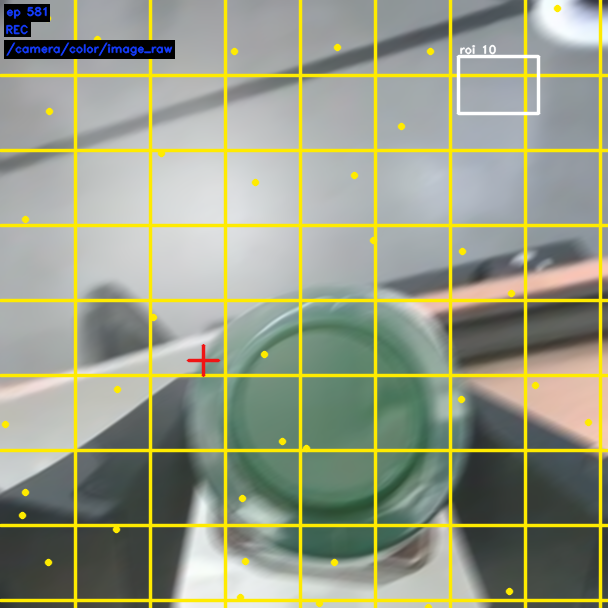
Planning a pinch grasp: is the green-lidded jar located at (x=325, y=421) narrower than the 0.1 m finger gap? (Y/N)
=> Y
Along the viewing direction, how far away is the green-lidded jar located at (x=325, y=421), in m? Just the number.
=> 0.086
